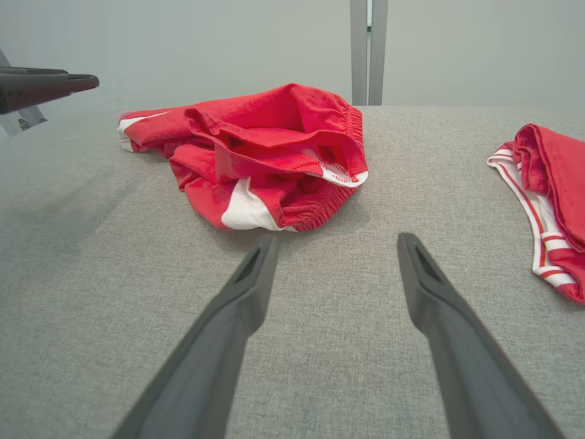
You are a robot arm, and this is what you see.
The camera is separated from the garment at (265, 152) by 234 mm.
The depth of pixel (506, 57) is 588 mm.
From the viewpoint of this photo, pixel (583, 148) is 240 mm away.
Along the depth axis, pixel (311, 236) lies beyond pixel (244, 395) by 65 mm.
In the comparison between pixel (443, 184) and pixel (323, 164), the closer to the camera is pixel (323, 164).
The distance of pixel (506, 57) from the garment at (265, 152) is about 666 mm.
